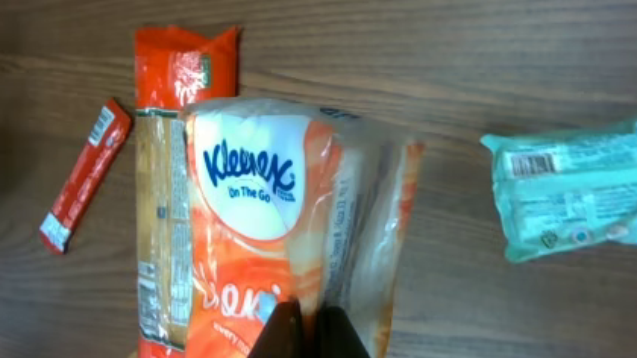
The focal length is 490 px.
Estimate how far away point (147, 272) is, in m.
0.386
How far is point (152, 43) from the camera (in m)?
0.374
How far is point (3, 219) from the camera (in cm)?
48.2
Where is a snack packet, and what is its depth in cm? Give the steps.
Position in the image: (618, 182)
Edge pixels: (611, 127), (630, 243)
Size in pixels = √((630 − 611)² + (243 − 127)²) = 118 px
Physical size ≈ 6.7 cm
Depth = focal length × physical size ÷ size in pixels = 490 × 6.7 ÷ 118 = 27.8 cm
